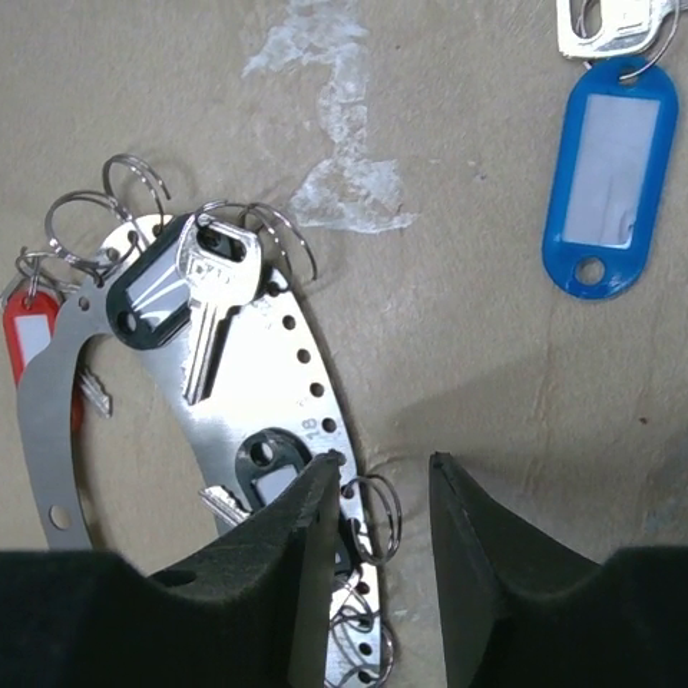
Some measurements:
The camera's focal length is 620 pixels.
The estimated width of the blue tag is 2 cm.
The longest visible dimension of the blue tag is 5 cm.
